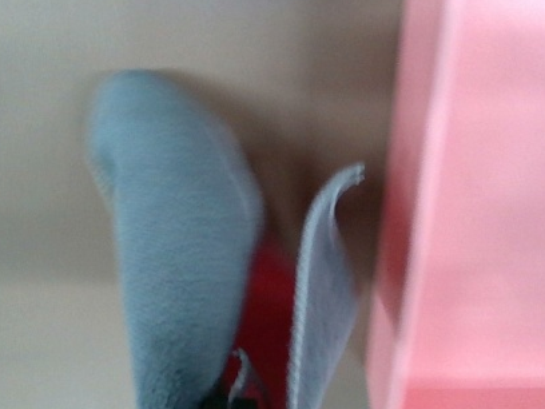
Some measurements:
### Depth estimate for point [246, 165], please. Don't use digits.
Thirty-two centimetres

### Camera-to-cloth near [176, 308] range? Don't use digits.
Seventeen centimetres

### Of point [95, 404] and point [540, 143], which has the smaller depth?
Point [540, 143]

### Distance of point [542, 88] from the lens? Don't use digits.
Thirty centimetres

